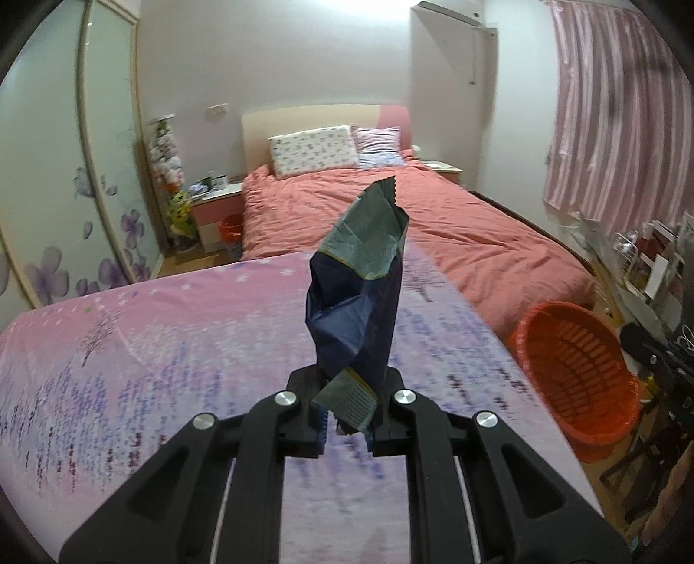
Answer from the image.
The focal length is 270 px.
Q1. How far from the camera would you say the point at (x=461, y=266) is? In cm, please. Tell me briefly.
A1. About 89 centimetres.

Q2. How far from the camera would you say the point at (x=469, y=134) is? In cm, please. Tell me briefly.
A2. About 243 centimetres.

Q3. How far from the camera would you say the point at (x=538, y=177) is? In cm, please. Tell me briefly.
A3. About 201 centimetres.

